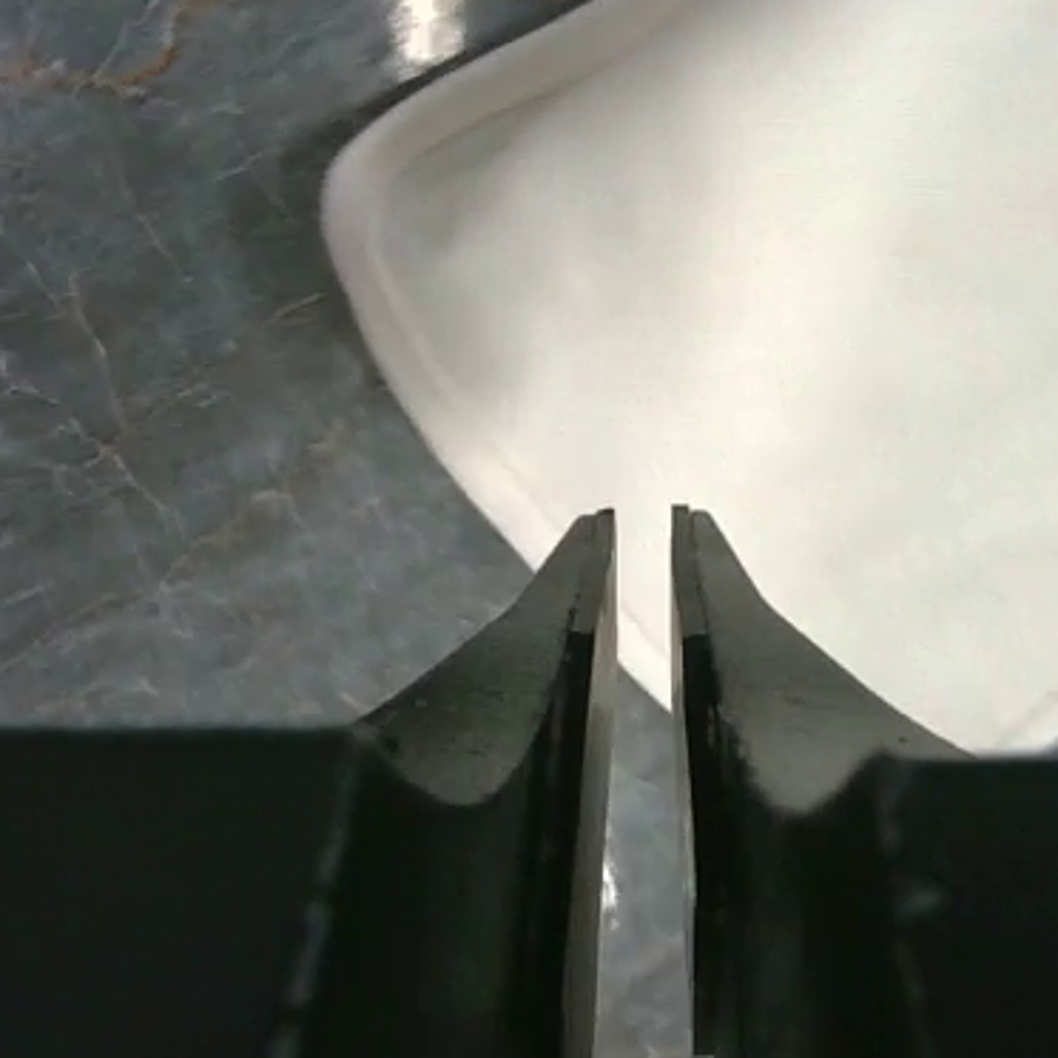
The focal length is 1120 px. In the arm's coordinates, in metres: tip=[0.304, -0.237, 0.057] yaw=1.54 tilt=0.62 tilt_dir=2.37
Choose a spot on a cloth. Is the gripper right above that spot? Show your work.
Cloth: pixel (1013, 217)
Where the gripper would land: (517, 401)
Gap right in the image ≈ 0.107 m
Gap up in the image ≈ 0.018 m
Image right, in the arm's axes = (cos(yaw), sin(yaw)) = (cos(1.54), sin(1.54)) = (0.031, 1.000)
Image up, in the arm's axes = (-sin(yaw), cos(yaw)) = (-1.000, 0.031)
Move = gap right × image right + gap up × image up = 0.107 × (0.031, 1.000) + 0.018 × (-1.000, 0.031) = (-0.015, 0.108) m
New position = tip + move = (0.304, -0.237) + (-0.015, 0.108) = (0.289, -0.129) m
Distance to move = √((-0.015)² + 0.108²) = 0.109 m
Lined up (within 0.02 m)? 0.109 ≥ 0.02, so no
